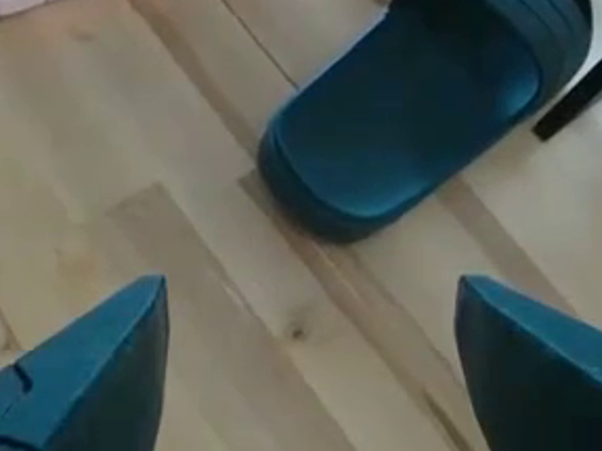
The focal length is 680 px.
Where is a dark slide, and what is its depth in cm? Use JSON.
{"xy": [470, 53], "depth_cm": 34.4}
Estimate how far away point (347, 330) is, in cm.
31.1
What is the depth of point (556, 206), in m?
0.36
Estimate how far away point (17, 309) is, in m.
0.28
